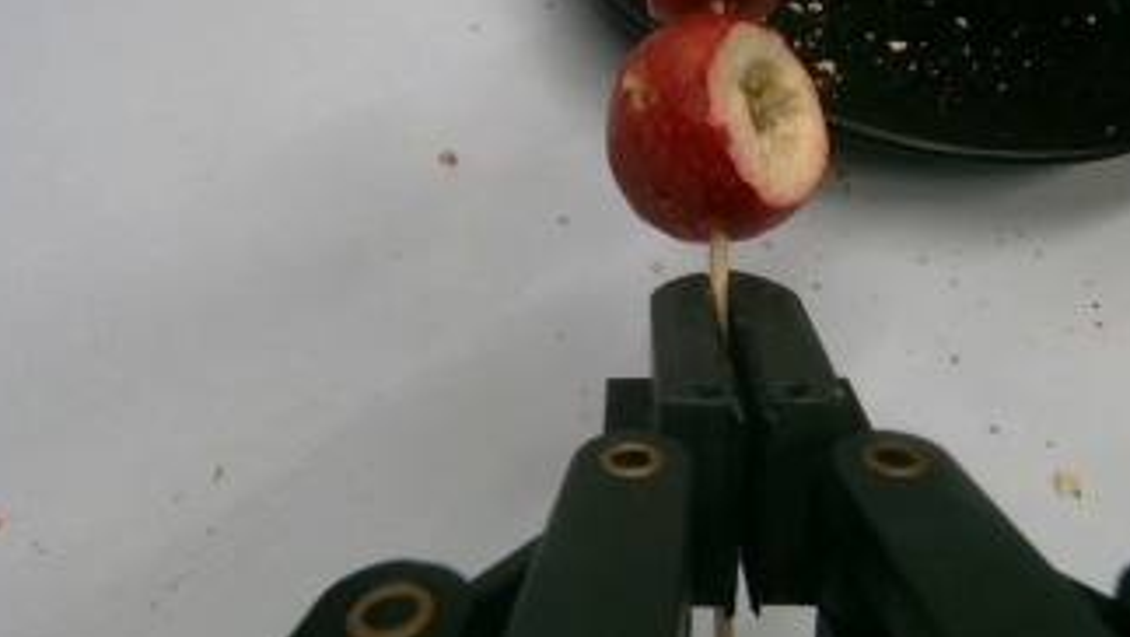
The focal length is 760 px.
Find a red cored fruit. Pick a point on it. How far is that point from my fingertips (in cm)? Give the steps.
Where the fingertips would meet: pixel (705, 344), depth ≈ 11.4 cm
Red cored fruit: pixel (718, 141), depth ≈ 8.6 cm
Ahead = object depth − fingertip depth = 8.6 − 11.4 = -2.8 cm
Right of the fingertips ≈ -0.1 cm
Down from the fingertips ≈ -2.5 cm
Total distance = √(ahead² + right² + down²) = √((-2.8)² + (-0.1)² + (-2.5)²) = 3.8 cm
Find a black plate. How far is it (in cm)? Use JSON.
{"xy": [1012, 22], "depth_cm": 21.9}
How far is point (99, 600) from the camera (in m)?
0.12
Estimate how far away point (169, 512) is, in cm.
12.9
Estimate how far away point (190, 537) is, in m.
0.13
